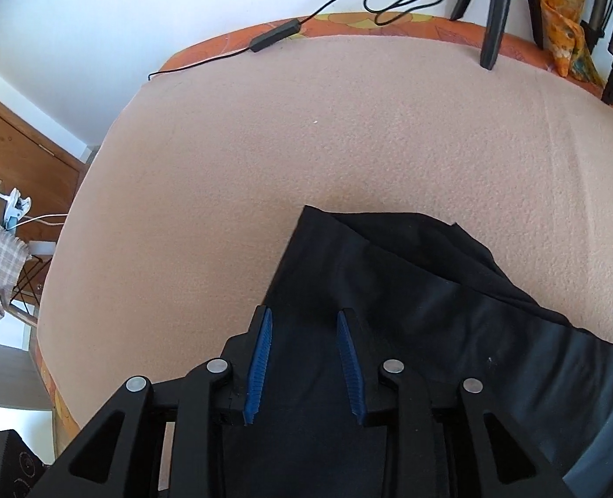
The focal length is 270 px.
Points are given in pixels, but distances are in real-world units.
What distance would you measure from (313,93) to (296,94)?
1.7 centimetres

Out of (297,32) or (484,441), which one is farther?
(297,32)

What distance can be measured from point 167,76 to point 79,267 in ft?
1.062

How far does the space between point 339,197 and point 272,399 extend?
12.2 cm

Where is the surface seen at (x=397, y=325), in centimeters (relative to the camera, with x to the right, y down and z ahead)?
(4.2, 3.5, 11.5)

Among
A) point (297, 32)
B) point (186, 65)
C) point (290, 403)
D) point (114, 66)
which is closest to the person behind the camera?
point (290, 403)

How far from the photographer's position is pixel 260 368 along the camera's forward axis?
0.278 feet

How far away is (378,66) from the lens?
193 millimetres

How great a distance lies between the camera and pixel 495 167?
138mm

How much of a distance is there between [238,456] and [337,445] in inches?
2.25

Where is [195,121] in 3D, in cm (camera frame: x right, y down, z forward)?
(-11.5, -13.4, 24.4)

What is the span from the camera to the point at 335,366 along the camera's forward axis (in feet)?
0.396

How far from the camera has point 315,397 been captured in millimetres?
117

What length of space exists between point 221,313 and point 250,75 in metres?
0.242

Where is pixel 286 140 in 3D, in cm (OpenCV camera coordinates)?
(-1.5, -8.2, 19.2)

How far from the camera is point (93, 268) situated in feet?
0.761

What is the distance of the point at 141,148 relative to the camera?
26.9 cm

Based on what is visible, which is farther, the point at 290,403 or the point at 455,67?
the point at 455,67

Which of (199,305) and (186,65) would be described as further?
(186,65)

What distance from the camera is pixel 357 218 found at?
13.9 cm

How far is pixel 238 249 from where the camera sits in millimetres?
173

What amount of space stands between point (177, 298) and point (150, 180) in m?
0.139

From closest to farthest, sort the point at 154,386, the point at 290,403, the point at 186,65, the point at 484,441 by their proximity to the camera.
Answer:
the point at 484,441
the point at 154,386
the point at 290,403
the point at 186,65
